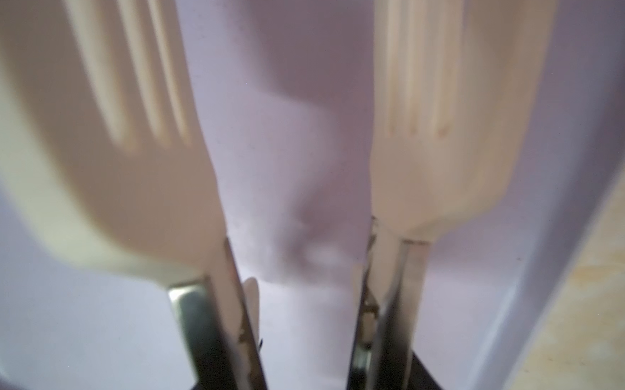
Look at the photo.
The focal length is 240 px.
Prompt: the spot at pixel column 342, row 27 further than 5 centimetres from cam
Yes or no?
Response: yes

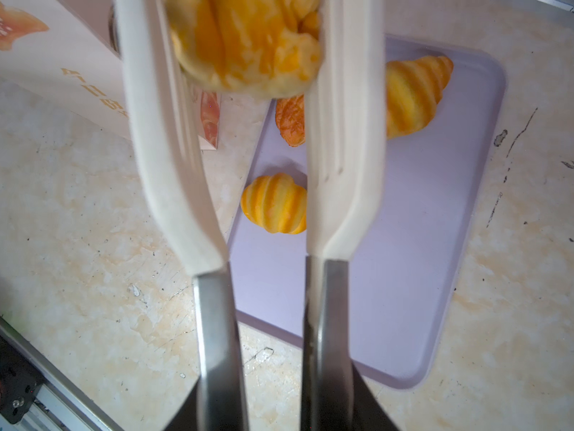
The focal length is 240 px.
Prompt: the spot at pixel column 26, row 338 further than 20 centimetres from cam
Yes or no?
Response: yes

